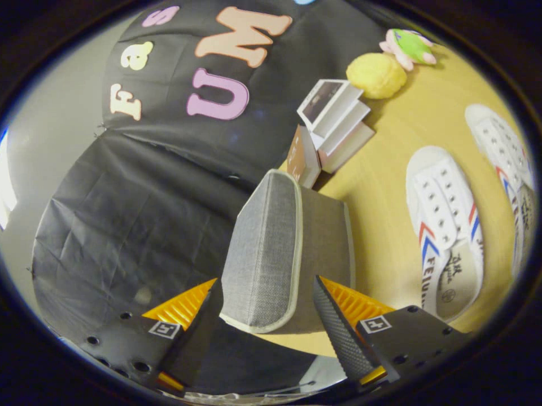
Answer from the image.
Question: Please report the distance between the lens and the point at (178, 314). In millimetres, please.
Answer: 76

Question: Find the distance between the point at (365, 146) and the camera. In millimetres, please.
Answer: 369

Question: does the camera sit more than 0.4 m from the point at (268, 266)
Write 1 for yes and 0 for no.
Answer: 0

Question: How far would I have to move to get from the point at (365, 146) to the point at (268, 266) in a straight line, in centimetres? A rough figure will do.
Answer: 36

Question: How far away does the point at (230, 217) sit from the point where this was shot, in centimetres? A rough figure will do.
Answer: 100

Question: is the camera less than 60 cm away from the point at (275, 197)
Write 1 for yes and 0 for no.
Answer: 1

